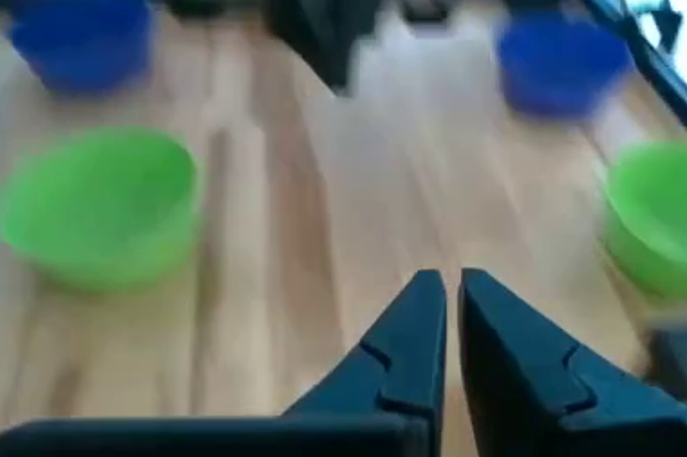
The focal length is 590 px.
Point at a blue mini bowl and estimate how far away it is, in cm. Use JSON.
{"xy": [82, 29], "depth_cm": 54.4}
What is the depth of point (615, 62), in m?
0.516
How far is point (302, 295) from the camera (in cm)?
36.8
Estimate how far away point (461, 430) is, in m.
0.318
